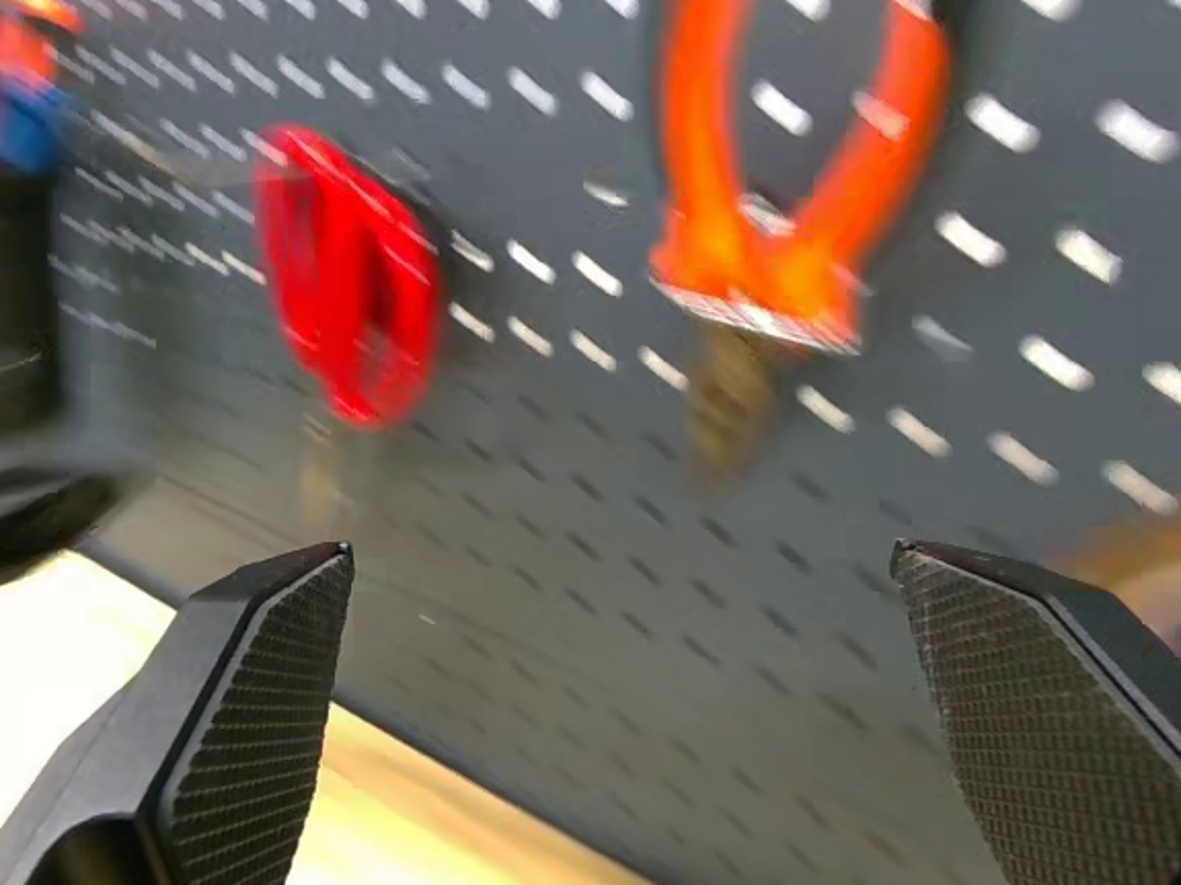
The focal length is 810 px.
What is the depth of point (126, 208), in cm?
34.2
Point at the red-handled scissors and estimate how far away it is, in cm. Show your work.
Position in the image: (352, 257)
Opposite edges: (323, 138), (390, 424)
Size in pixels = √((390 - 323)² + (424 - 138)²) = 294 px
Real size ≈ 10.0 cm
Depth = focal length · real size / size in pixels = 810 · 10.0 / 294 = 27.6 cm
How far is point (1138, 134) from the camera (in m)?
0.155
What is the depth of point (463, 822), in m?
0.367
